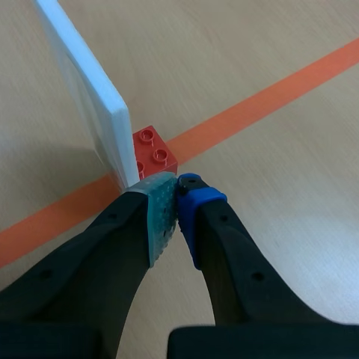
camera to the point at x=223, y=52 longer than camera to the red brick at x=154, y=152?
yes

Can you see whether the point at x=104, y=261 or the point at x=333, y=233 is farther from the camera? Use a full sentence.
Measured from the camera, the farther of the point at x=104, y=261 and the point at x=333, y=233 is the point at x=333, y=233.

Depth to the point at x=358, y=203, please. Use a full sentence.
The camera is separated from the point at x=358, y=203 by 7.4 inches.

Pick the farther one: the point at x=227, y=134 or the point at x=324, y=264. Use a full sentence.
Comparing how far the point at x=227, y=134 and the point at x=324, y=264 are from the camera, the farther is the point at x=227, y=134.

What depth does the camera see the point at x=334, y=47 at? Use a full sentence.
The camera is separated from the point at x=334, y=47 by 9.4 inches.

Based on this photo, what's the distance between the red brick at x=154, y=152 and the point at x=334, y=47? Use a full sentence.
The point at x=334, y=47 lies at a distance from the red brick at x=154, y=152 of about 7.4 inches.

